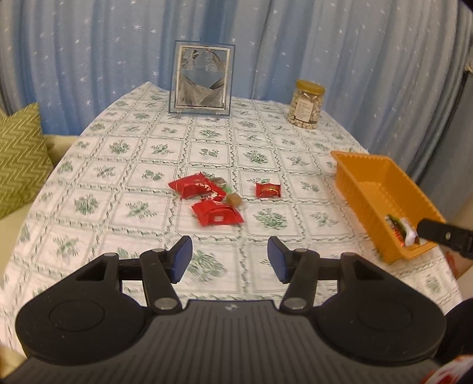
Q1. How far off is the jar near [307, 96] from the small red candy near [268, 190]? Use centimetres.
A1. 39.6 centimetres.

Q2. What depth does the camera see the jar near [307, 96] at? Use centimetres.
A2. 60.3 centimetres.

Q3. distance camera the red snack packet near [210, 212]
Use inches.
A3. 12.0 inches.

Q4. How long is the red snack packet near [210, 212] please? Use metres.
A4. 0.060 metres.

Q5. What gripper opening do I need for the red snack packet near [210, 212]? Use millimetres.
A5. 34 millimetres.

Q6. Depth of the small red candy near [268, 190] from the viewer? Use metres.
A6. 0.376 metres.

